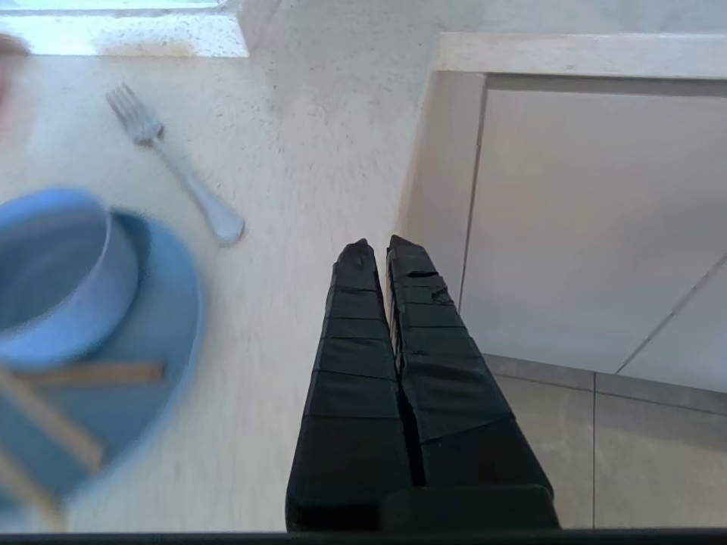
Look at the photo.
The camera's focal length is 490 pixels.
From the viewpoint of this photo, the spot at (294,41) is 43.3 cm away.
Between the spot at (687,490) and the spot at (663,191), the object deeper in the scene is the spot at (687,490).
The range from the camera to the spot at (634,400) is 105.2 cm.
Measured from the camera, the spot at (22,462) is 26.4 cm away.
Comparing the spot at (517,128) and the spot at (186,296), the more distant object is the spot at (517,128).
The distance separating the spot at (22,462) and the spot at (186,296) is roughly 13.0 cm.
